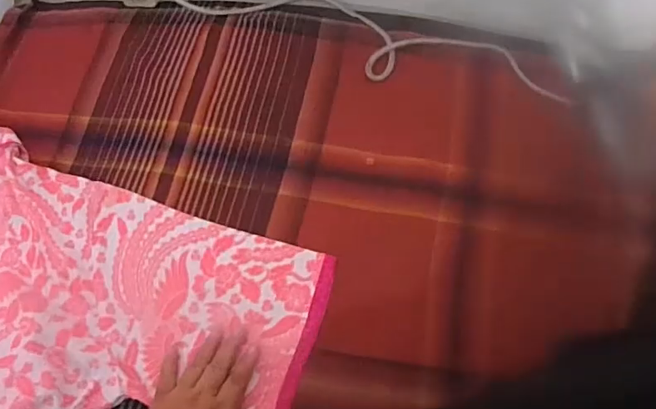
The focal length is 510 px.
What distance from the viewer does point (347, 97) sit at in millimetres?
604

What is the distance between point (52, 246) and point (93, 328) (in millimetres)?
114

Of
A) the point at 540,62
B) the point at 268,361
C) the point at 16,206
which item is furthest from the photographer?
the point at 540,62

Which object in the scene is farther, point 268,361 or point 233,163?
point 233,163

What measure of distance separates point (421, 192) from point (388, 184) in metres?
0.04

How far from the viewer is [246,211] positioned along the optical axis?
54.5cm

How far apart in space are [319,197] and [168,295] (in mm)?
192

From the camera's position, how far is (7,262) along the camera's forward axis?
0.51 m

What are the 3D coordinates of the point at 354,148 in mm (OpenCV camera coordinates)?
(30, -63, 576)

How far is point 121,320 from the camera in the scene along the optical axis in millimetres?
490

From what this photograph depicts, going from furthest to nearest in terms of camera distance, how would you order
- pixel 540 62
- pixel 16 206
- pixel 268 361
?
pixel 540 62 > pixel 16 206 > pixel 268 361

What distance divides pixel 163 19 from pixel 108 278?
0.37m

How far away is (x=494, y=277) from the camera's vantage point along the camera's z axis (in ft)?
1.66

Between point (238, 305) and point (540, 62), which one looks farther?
point (540, 62)

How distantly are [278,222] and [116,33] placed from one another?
1.244 feet

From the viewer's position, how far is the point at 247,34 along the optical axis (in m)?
0.64

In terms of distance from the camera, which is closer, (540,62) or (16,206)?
(16,206)

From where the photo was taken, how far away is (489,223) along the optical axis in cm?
53.8

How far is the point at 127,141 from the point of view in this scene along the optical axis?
589 mm

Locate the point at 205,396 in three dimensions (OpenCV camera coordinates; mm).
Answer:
(-114, 180, 447)

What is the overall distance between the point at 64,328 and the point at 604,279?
57.5 cm

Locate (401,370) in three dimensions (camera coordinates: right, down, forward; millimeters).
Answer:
(71, 158, 472)

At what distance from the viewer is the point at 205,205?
1.803ft
